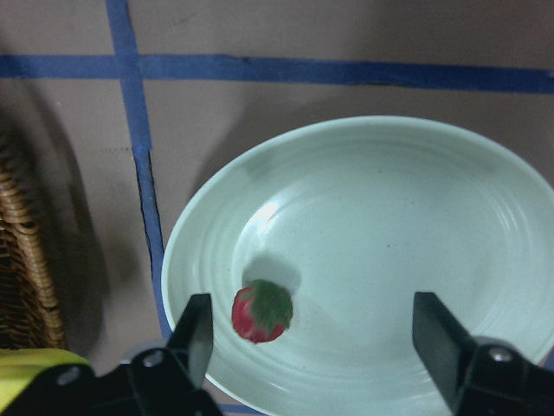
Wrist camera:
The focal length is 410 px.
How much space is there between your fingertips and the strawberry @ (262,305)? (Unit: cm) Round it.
It measures 6 centimetres.
